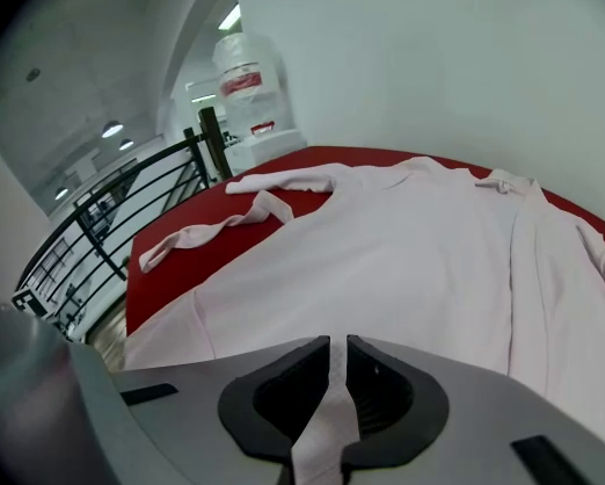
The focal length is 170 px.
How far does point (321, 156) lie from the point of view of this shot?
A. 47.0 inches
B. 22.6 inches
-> B. 22.6 inches
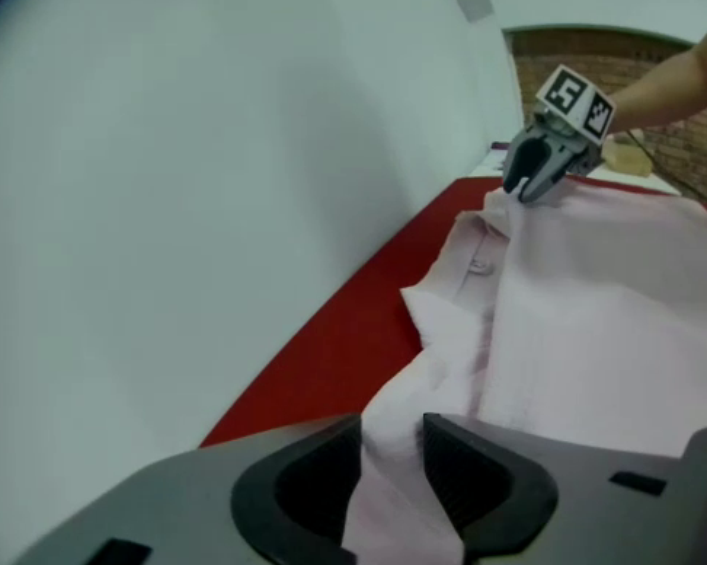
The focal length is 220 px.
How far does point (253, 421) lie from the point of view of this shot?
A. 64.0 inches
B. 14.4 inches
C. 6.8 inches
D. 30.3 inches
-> C. 6.8 inches
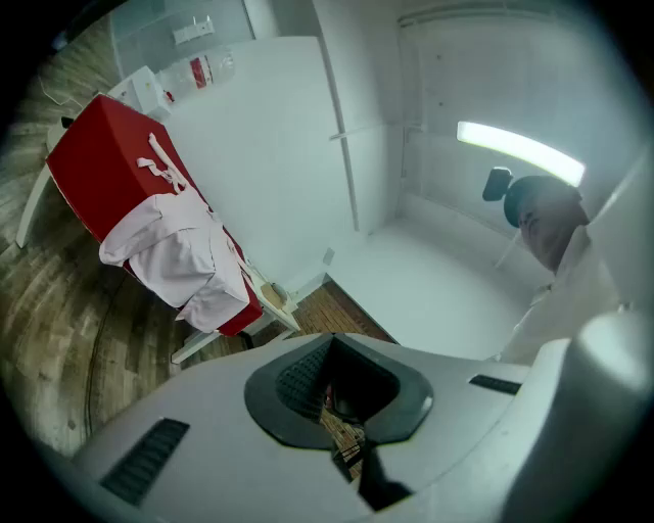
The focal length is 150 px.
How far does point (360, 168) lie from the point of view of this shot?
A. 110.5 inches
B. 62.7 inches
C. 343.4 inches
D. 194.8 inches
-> B. 62.7 inches
